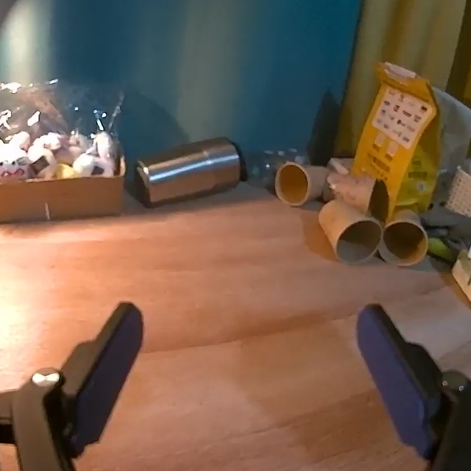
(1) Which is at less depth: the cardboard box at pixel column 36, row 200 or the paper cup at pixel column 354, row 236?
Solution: The cardboard box is nearer the lens.
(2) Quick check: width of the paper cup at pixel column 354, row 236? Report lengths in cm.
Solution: My estimate is 9.6 centimeters.
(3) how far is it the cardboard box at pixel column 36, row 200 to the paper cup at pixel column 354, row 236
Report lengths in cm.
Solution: Around 44.8 centimeters.
